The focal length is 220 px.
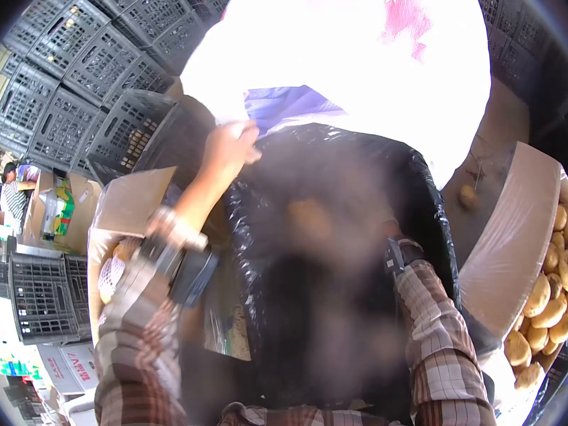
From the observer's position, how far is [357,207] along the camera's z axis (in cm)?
50.4

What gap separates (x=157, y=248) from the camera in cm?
20.8

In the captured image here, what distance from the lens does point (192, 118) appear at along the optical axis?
50.5cm

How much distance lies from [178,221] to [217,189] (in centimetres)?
6.5

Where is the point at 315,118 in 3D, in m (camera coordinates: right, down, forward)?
(0.057, -0.169, 0.360)

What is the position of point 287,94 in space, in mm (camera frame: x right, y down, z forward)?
(10, -277, 456)

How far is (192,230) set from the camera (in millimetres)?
240

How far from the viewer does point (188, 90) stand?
0.318m

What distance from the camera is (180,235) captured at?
23.1 cm

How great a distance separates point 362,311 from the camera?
0.526 metres

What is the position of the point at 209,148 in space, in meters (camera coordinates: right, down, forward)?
(-0.099, -0.086, 0.270)

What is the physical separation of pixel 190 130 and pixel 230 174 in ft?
1.124

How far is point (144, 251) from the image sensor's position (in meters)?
0.205

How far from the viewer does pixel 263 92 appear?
0.449 meters

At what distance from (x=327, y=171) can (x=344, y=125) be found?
0.490 feet
